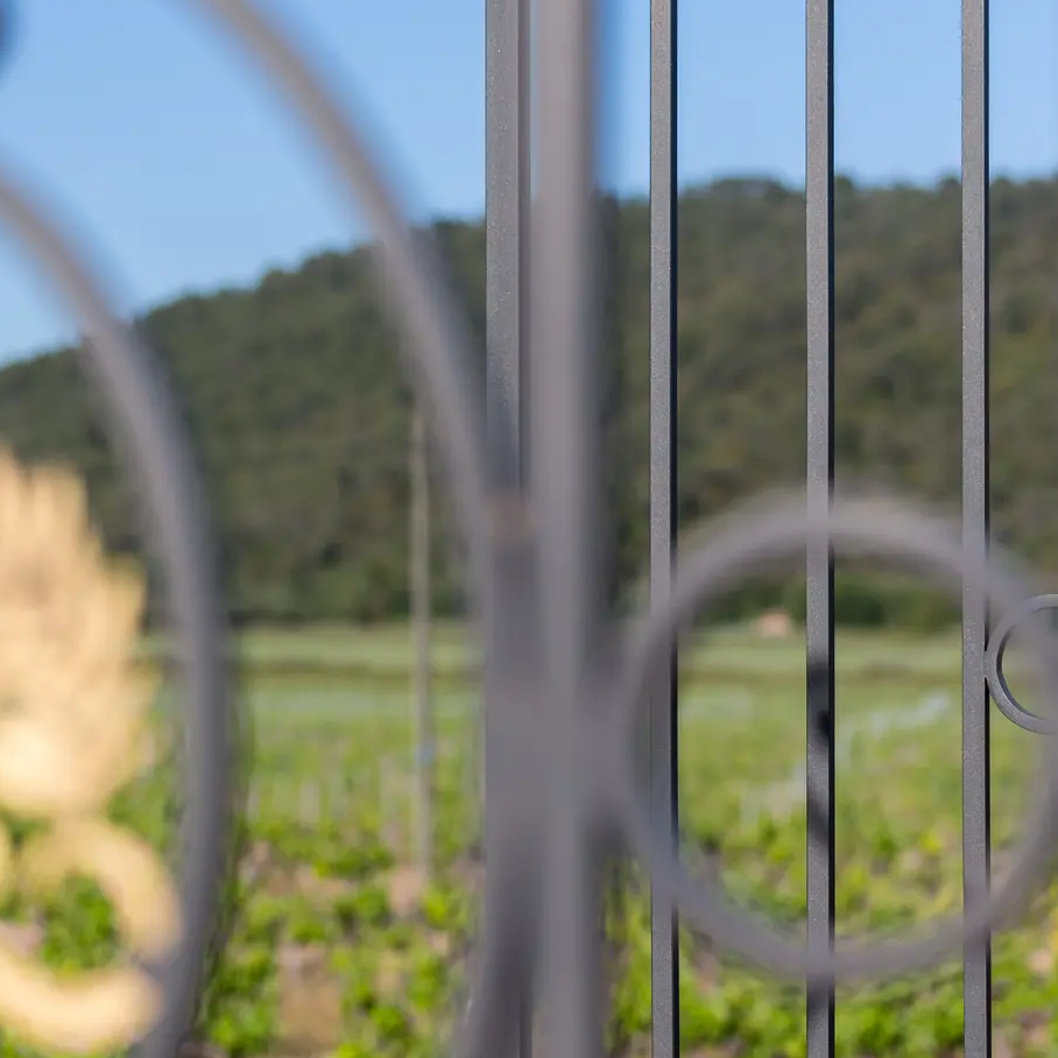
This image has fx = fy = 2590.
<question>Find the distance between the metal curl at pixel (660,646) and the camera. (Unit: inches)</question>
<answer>34.8 inches</answer>
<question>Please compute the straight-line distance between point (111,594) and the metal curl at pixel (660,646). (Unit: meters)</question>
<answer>0.191 meters</answer>
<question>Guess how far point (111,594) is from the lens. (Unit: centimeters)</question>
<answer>81.7 centimeters</answer>
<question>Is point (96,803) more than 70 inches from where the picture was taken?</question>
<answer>No</answer>
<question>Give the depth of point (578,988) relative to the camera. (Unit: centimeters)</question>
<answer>86.4 centimeters</answer>
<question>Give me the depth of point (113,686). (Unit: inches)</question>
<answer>32.5 inches</answer>
